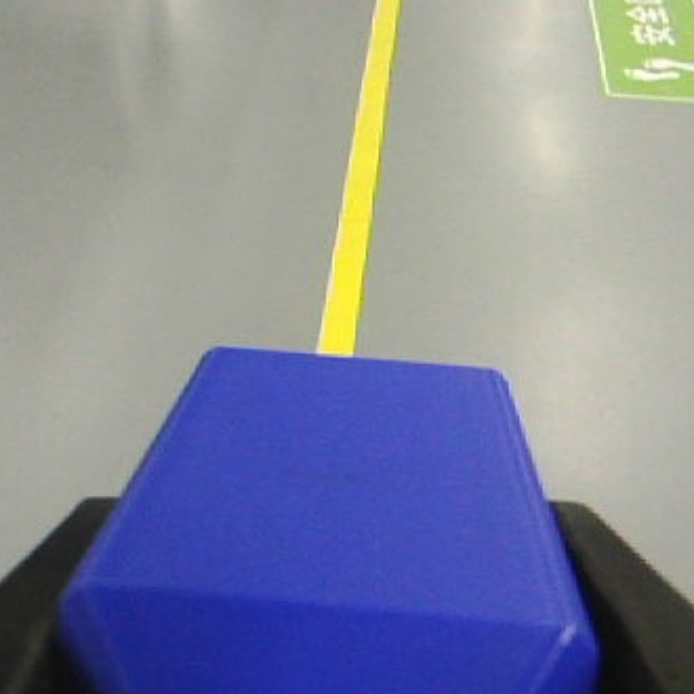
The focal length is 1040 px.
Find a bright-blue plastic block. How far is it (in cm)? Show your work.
Location: (327, 539)
Edge pixels: (62, 601), (583, 601)
Apparent size = 583 − 62 = 521 px
True size ≈ 4.6 cm
Distance from the camera = focal length × true size / apparent size = 1040 × 4.6 / 521 = 9.2 cm
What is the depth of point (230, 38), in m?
2.38
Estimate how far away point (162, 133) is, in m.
2.05
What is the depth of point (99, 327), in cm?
161.2
